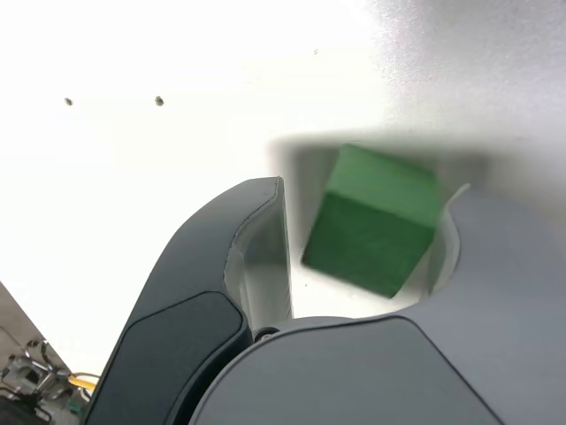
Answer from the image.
* **depth at the spot at pixel (540, 76):** 11 centimetres
* **the green cube at pixel (376, 225) camera distance:** 11 centimetres
* **nearest to cam (the spot at pixel (123, 83)|the table at pixel (133, 176)):** the spot at pixel (123, 83)
* **real distance the spot at pixel (325, 37) to the green cube at pixel (376, 225):** 7 centimetres
* **the spot at pixel (325, 37) camera range:** 13 centimetres
